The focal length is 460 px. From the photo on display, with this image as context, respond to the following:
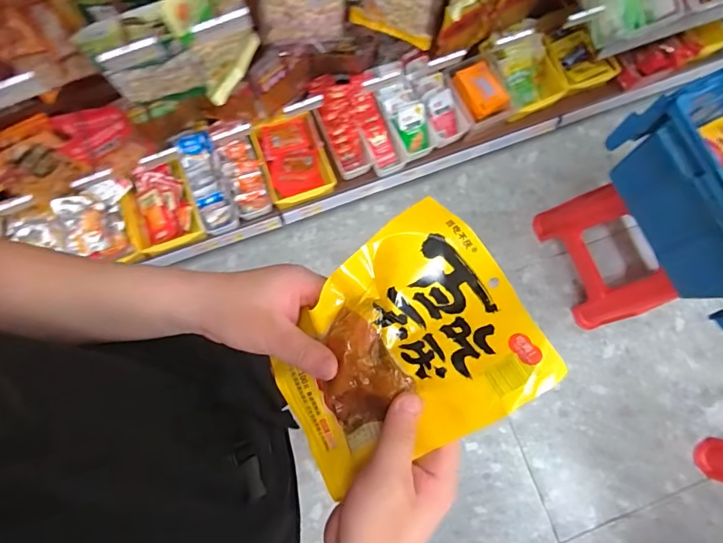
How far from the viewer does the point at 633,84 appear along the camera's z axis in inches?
55.67

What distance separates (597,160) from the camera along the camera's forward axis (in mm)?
1599

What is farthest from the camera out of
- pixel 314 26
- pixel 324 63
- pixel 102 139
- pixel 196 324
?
pixel 324 63

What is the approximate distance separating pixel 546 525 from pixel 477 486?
0.239m

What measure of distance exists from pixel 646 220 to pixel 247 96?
3.285 feet

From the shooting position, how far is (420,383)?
1.082ft

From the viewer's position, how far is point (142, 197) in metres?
1.260

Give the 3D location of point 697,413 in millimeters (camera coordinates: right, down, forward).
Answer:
(1081, 457, 1469)

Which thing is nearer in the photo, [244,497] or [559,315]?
[244,497]

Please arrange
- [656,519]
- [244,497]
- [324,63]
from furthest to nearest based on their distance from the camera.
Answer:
[656,519] → [324,63] → [244,497]

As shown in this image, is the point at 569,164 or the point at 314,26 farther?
the point at 569,164

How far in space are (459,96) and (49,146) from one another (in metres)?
1.063

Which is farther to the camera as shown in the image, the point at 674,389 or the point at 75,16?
the point at 674,389

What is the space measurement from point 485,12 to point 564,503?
4.685ft

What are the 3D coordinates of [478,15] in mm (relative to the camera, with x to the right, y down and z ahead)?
(305, -670, 1195)

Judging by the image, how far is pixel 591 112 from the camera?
57.38 inches

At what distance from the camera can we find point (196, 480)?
34.5cm

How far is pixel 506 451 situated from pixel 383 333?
4.133ft

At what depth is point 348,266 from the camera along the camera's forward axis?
356 mm

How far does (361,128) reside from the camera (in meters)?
1.305

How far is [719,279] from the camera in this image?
2.966ft

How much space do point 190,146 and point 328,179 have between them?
1.229 ft

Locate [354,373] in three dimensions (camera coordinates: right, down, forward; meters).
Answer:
(-0.005, 0.076, 0.341)
